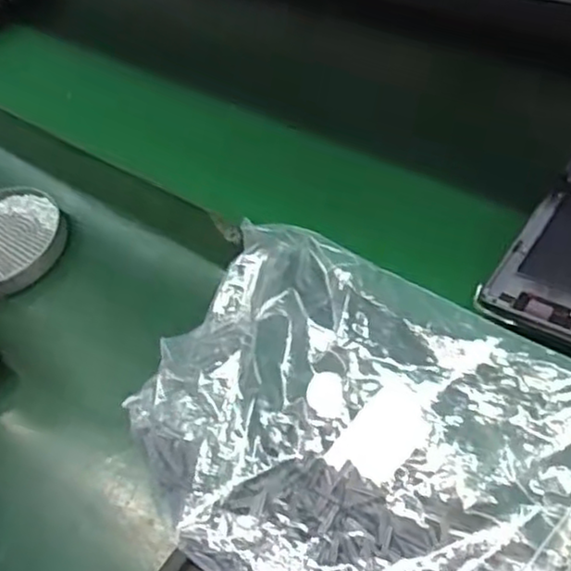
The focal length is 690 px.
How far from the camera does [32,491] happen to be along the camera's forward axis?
17.99 inches

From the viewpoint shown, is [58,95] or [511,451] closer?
[511,451]

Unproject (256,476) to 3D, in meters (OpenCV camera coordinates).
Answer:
(-0.017, 0.114, 0.408)

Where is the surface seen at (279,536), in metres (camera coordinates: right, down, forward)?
(-0.003, 0.140, 0.377)

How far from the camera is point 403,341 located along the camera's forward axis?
1.388 feet

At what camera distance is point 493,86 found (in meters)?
1.019

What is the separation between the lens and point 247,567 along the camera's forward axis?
1.216 feet

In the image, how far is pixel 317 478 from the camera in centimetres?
40.5

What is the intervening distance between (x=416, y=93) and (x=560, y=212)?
59.4cm

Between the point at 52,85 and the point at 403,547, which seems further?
the point at 52,85

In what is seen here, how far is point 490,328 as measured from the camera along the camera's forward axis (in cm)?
41.9

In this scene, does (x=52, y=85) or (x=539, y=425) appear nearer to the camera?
(x=539, y=425)

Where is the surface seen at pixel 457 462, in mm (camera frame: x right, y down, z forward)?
(98, 100, 382)

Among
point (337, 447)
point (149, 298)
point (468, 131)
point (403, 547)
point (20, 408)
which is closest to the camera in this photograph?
point (403, 547)

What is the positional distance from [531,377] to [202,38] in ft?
2.502

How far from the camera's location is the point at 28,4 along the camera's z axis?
0.933 metres

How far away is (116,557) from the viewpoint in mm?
416

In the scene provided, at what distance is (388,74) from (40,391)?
2.412 ft

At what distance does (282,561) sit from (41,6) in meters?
0.823

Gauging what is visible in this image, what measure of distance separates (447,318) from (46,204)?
0.384 metres

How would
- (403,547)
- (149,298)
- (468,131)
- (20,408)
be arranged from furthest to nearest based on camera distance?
(468,131)
(149,298)
(20,408)
(403,547)

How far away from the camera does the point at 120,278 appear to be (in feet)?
1.971

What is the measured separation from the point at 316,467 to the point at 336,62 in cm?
76.5
